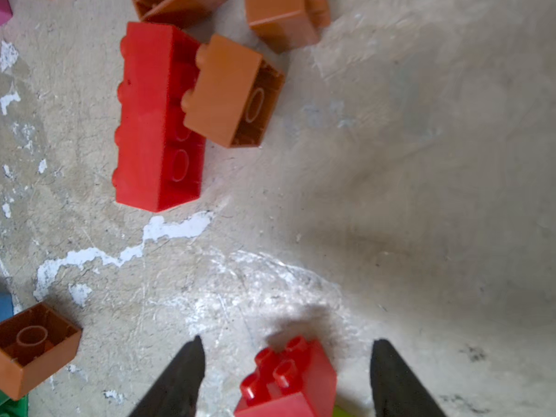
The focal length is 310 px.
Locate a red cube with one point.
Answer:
(286, 400)

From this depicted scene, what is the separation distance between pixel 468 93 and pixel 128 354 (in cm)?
20.1

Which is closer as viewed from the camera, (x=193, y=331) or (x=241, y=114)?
(x=241, y=114)

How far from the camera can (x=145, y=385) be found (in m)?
0.178

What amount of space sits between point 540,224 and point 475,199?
23 mm

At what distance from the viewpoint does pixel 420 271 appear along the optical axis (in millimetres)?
126

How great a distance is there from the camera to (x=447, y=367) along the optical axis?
131 mm

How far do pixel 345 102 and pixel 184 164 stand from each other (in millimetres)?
70

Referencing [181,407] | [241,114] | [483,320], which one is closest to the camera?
[181,407]

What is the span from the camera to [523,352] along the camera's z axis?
12.1 centimetres

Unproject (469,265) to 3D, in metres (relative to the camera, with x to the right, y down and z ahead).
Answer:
(0.074, 0.020, 0.121)

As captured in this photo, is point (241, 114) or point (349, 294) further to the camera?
point (349, 294)

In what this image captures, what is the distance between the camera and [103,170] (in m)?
0.161

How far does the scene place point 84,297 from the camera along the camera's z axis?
180mm

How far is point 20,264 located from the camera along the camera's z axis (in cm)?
19.0

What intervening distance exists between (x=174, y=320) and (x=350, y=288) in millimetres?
92

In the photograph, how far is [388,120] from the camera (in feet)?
0.390

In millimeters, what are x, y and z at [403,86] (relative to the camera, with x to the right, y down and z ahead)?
(48, -44, 115)
